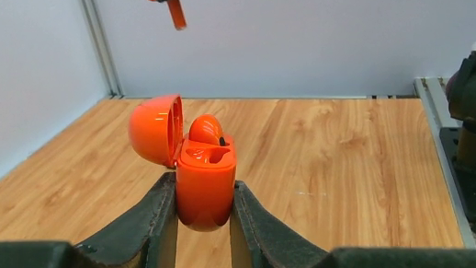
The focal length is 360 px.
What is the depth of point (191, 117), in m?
0.741
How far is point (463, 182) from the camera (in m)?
0.437
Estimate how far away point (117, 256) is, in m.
0.068
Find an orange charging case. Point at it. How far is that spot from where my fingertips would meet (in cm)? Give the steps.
Where the fingertips would meet: at (204, 183), depth: about 14.9 cm
Orange charging case: at (205, 165), depth: about 11.4 cm
Ahead = object depth - fingertip depth = 11.4 - 14.9 = -3.5 cm
Right of the fingertips: about 0.1 cm
Down from the fingertips: about -1.0 cm
Straight-line distance = sqrt(ahead^2 + right^2 + down^2) = sqrt((-3.5)^2 + 0.1^2 + (-1.0)^2) = 3.6 cm
